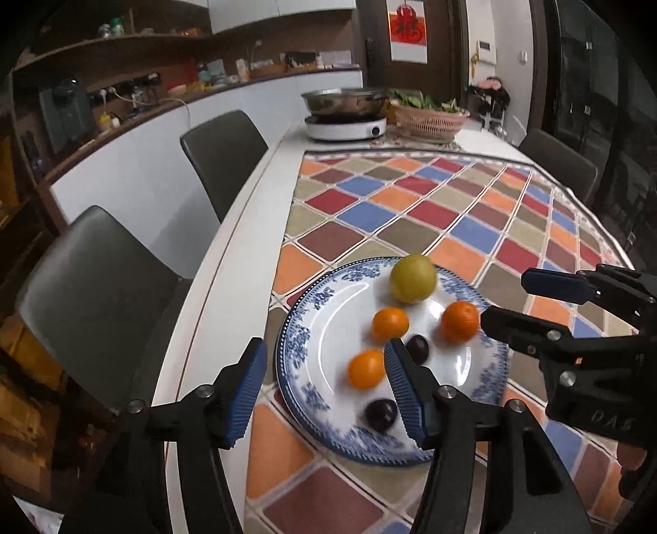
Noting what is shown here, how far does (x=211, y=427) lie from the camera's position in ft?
0.210

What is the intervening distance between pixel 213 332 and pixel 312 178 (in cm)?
35.9

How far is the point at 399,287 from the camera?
0.231 m

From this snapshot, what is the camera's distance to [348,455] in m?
0.150

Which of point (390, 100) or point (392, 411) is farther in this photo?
point (390, 100)

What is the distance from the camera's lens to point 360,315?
248 mm

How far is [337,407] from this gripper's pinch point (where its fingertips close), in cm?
8.7

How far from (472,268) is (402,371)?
9.72 inches

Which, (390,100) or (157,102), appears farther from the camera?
(157,102)

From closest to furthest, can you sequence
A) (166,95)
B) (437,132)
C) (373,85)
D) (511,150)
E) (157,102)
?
(437,132) → (511,150) → (157,102) → (166,95) → (373,85)

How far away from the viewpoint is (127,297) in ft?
1.547

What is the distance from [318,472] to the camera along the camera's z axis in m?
0.154

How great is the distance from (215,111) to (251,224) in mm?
1198

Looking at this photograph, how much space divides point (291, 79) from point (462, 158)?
1466mm

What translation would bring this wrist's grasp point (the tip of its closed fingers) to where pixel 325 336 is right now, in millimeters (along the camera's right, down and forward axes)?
(0, 19, 104)

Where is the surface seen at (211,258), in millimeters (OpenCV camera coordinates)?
(-165, -30, 340)

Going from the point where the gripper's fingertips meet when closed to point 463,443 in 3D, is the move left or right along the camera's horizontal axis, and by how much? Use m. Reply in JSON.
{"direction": "right", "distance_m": 0.039}

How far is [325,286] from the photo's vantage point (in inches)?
10.52

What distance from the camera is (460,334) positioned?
199 mm

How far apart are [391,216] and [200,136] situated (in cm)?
60.7

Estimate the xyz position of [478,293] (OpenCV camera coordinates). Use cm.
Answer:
(16.3, 1.5, 23.5)

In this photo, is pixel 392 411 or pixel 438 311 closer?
pixel 392 411

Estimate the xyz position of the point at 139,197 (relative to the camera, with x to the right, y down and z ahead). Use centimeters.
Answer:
(-64.9, -28.6, 67.0)

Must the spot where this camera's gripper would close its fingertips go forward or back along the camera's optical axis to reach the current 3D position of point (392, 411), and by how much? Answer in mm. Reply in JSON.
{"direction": "forward", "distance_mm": 33}

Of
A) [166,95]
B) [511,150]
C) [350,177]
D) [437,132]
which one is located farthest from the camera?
[166,95]

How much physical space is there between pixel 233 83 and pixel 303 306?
6.445 feet

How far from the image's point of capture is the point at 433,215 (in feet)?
1.181
